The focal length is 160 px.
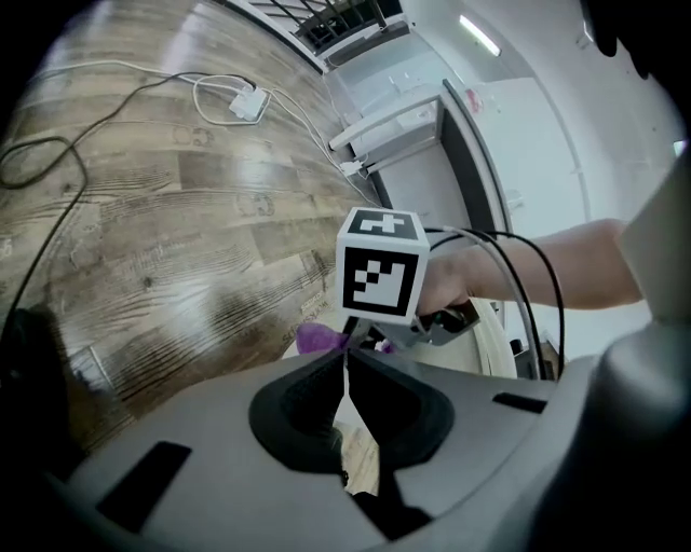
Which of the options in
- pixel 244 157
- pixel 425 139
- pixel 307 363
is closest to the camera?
pixel 307 363

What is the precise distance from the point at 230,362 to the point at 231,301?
0.11m

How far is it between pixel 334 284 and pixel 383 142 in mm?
1194

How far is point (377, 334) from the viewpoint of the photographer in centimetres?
15.8

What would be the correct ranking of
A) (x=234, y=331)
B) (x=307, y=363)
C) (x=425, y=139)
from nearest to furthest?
(x=307, y=363), (x=234, y=331), (x=425, y=139)

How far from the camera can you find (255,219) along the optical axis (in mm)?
354

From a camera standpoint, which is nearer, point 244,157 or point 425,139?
point 244,157

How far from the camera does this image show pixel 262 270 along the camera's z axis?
0.35 meters

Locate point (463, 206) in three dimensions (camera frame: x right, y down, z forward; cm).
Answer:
(104.3, -56.0, 120.4)

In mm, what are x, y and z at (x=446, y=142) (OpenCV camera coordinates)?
(773, -972, 941)

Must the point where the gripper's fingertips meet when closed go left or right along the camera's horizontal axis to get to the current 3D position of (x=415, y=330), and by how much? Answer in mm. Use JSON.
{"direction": "right", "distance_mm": 53}

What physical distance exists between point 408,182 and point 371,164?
0.39 meters

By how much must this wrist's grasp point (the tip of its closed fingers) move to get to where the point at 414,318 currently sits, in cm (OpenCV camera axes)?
(4.7, -1.4, 1.3)

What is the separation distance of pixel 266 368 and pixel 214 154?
0.46m

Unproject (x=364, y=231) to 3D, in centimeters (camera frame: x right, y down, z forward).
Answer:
(1.4, -2.8, 11.7)

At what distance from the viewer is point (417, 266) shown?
10.6 cm

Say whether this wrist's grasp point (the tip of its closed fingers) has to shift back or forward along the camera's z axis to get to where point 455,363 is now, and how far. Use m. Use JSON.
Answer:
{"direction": "forward", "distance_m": 0.040}

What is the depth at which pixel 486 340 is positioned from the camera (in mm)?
145

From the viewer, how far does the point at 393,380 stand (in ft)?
0.22

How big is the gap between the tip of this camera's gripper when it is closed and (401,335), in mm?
47

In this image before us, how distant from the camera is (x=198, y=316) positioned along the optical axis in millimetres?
214

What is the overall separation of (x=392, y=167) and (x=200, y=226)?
1.61 metres

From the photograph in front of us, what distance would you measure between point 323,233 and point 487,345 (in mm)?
545

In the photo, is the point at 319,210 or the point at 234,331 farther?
the point at 319,210

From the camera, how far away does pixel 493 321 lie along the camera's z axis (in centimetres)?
16.2

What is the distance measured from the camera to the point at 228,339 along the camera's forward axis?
9.73 inches

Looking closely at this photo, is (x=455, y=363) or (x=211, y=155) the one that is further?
(x=211, y=155)
